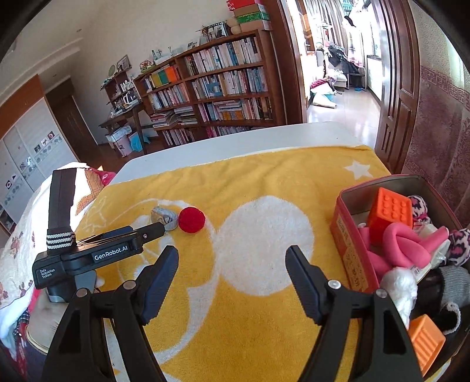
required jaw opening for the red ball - 0.040 m
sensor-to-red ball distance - 0.260 m
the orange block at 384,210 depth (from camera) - 0.149 m
